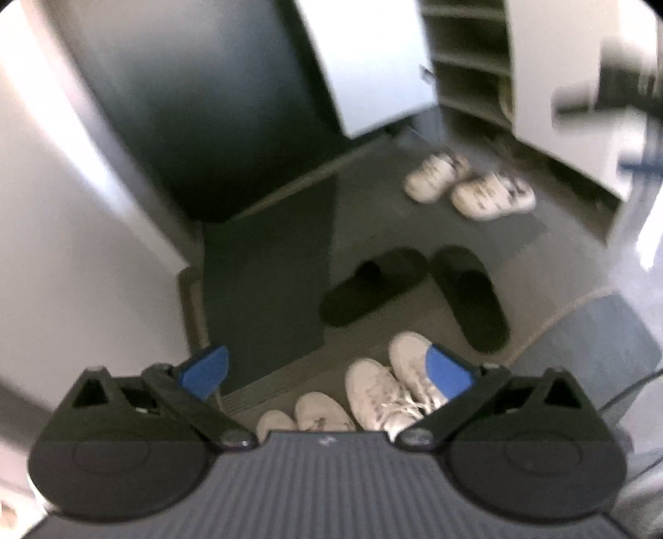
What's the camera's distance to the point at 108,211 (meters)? Around 0.664 meters.
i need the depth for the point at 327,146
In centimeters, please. I'd say 113.0 centimeters.
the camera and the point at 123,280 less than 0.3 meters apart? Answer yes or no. No
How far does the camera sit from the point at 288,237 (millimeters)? About 958 millimeters.
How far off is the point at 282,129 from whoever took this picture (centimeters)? It's roughly 101.6 centimeters from the lens.
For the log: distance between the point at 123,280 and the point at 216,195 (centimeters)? They're about 55.5 centimeters apart.
